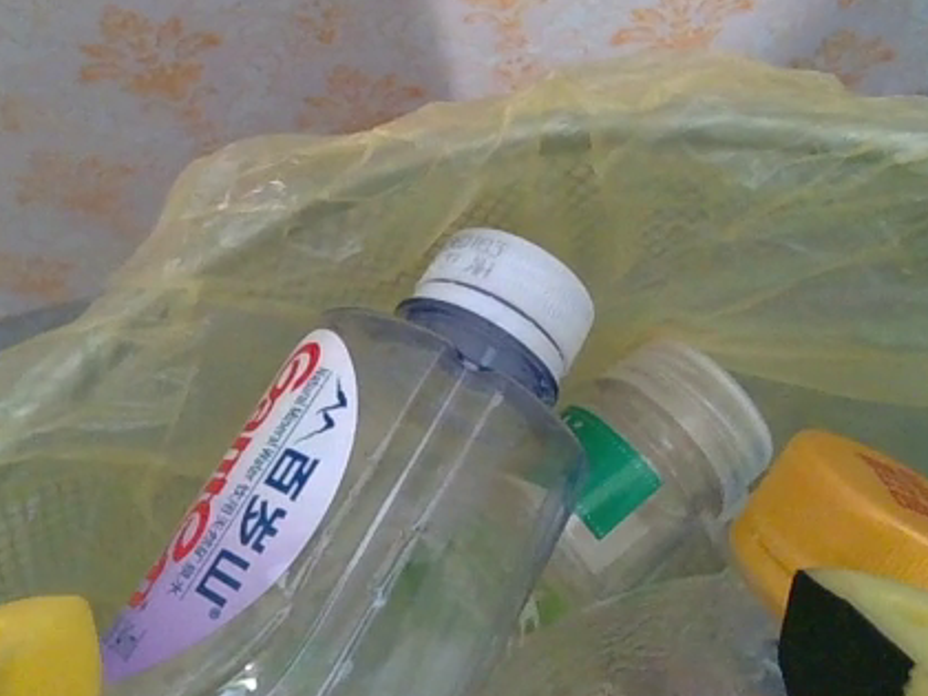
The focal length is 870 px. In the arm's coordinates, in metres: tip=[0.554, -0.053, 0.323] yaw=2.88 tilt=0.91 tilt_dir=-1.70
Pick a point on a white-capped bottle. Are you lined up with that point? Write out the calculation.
White-capped bottle: at (325, 535)
Where the gripper would land if lowered vertically: (486, 641)
Gap right in the image: about -0.020 m
Gap up in the image: about 0.012 m
Image right, in the arm's axes = (cos(yaw), sin(yaw)) = (cos(2.88), sin(2.88)) = (-0.966, 0.259)
Image up, in the arm's axes = (-sin(yaw), cos(yaw)) = (-0.259, -0.966)
Move = gap right * image right + gap up * image up = -0.020 * (-0.966, 0.259) + 0.012 * (-0.259, -0.966) = (0.016, -0.017) m
New position = tip + move = (0.554, -0.053) + (0.016, -0.017) = (0.570, -0.070) m
Length of the move = sqrt(0.016^2 + (-0.017)^2) = 0.023 m
Lined up (within 0.02 m)? 0.023 >= 0.02, so no
